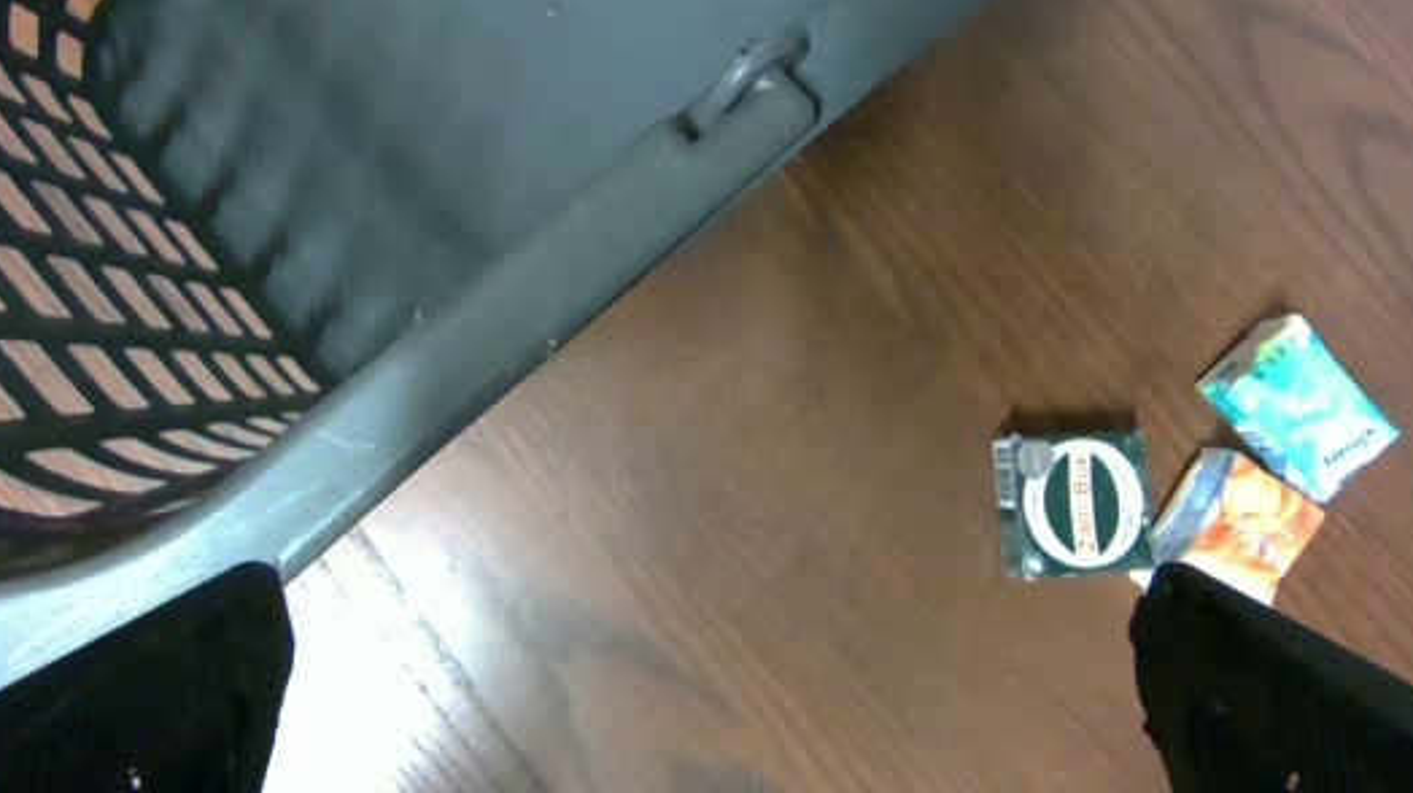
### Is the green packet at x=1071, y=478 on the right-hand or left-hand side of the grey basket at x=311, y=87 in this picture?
Right.

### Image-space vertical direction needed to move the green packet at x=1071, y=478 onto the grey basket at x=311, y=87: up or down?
Up.

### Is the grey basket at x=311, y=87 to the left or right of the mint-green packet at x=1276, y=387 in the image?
Left.

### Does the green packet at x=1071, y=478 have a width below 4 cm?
No.

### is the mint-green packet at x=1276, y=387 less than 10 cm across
Yes.

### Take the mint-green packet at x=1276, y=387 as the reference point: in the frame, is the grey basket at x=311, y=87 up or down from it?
Up.

